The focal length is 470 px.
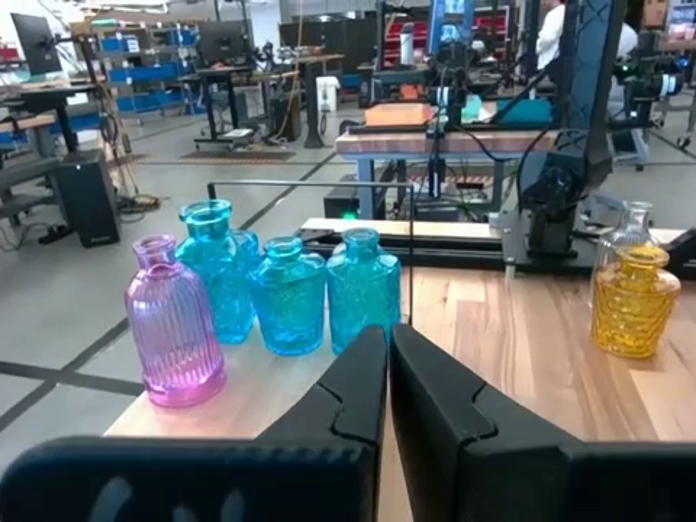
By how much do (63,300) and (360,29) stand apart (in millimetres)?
4322

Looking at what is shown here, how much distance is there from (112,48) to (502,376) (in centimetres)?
652.1

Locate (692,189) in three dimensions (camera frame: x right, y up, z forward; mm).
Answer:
(2455, 511, 3314)

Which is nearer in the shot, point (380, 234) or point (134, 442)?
point (134, 442)

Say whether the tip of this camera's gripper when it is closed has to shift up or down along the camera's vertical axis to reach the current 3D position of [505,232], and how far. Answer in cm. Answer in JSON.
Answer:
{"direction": "up", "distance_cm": 6.3}

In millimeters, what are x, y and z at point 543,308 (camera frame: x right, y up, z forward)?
(232, -56, 556)

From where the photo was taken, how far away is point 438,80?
1.601 meters

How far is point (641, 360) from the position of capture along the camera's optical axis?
45.3 centimetres

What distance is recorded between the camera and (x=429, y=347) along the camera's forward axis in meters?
0.091

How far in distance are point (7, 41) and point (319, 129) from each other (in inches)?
124.94

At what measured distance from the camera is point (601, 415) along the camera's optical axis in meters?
0.392

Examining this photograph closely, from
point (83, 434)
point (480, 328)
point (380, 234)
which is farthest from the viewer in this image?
point (83, 434)

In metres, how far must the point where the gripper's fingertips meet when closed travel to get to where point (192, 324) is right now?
0.286

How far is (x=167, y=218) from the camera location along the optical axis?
3765 mm

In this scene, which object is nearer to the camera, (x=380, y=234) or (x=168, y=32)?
(x=380, y=234)

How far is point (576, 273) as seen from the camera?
0.612 m

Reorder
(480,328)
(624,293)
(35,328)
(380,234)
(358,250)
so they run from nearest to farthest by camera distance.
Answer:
(358,250) → (624,293) → (480,328) → (380,234) → (35,328)

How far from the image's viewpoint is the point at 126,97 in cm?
586.9

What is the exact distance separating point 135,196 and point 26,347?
2064 millimetres

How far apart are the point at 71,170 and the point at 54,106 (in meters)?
0.840

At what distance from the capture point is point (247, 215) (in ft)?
12.084

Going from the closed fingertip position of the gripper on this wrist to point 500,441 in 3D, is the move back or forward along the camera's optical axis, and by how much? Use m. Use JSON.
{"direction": "back", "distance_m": 0.053}

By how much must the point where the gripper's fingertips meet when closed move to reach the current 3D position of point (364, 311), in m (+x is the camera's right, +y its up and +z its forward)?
(0.004, -0.022, 0.285)

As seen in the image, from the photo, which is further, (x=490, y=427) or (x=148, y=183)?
(x=148, y=183)

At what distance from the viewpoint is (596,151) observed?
0.554 m

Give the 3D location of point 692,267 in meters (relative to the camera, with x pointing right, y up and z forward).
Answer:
(0.437, -0.008, 0.589)

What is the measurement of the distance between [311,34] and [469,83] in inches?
172.31
